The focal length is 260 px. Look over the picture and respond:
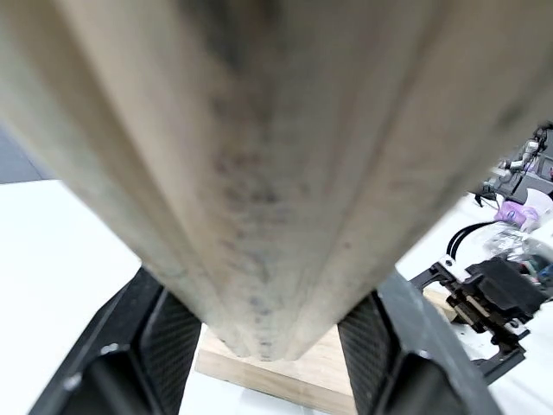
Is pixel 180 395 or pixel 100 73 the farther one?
pixel 180 395

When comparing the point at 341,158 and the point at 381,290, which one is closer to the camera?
the point at 341,158

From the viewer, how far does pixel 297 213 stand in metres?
0.039

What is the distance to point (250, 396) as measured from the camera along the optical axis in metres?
0.191

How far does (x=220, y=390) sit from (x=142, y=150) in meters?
0.205

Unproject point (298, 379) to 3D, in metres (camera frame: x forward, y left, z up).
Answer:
(0.187, -0.015, -0.113)

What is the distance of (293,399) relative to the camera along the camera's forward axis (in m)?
0.194

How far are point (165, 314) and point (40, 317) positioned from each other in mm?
214

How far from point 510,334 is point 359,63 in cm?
26.5

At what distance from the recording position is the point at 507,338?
0.666ft

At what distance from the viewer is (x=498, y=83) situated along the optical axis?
0.093ft

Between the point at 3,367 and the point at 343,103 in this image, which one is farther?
the point at 3,367

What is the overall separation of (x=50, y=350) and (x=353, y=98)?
249 millimetres

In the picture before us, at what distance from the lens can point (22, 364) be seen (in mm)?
169

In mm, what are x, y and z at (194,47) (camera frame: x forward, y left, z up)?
(25, 8, 17)

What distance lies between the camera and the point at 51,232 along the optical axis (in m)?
0.274

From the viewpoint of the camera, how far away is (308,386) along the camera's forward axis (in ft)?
0.616

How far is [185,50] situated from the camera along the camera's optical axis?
26 millimetres

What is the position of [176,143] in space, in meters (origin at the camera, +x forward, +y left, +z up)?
(0.032, 0.012, 0.009)

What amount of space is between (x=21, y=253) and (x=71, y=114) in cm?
30.3

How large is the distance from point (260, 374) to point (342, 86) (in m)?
0.205

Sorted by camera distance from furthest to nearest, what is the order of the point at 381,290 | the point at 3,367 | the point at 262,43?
the point at 3,367, the point at 381,290, the point at 262,43

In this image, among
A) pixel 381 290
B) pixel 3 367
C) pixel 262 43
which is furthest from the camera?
pixel 3 367
